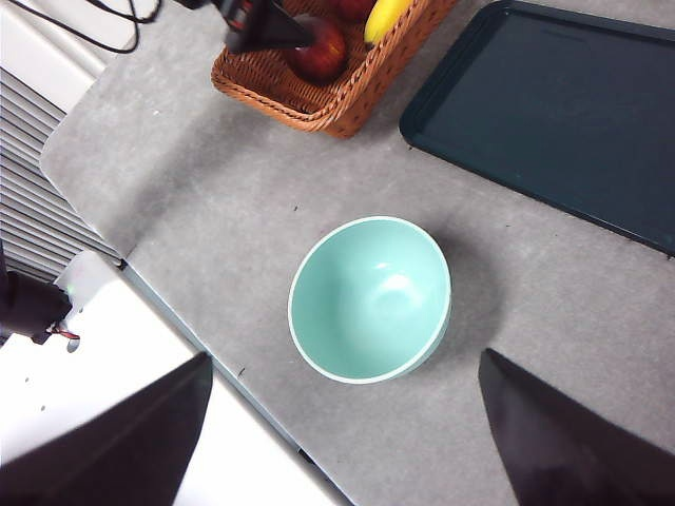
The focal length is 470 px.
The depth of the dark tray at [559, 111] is 37 cm.
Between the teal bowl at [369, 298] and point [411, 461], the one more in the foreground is point [411, 461].
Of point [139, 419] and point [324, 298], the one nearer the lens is point [139, 419].
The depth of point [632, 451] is 7 cm.
